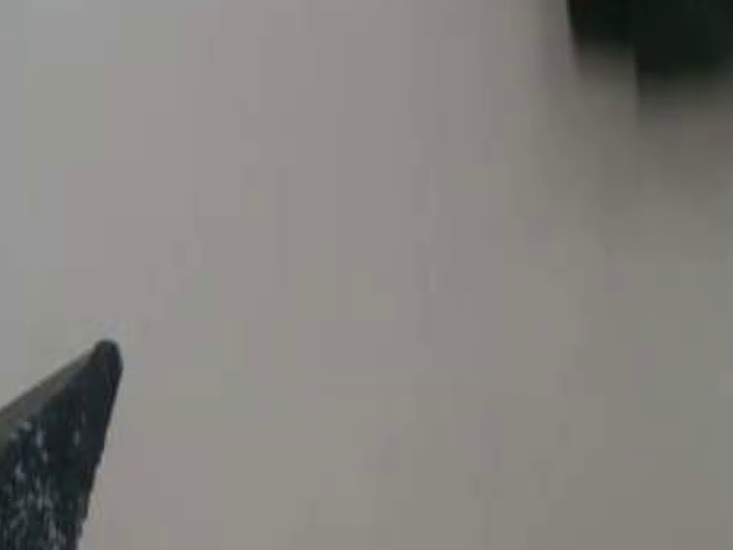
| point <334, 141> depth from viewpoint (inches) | 17.2 |
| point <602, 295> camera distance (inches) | 18.1 |
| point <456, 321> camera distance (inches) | 18.2 |
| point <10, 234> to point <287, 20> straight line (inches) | 7.4 |
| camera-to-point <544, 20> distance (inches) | 16.5 |
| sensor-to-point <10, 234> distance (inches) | 17.8 |
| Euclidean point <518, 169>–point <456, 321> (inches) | 3.0 |
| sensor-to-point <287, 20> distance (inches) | 16.6 |
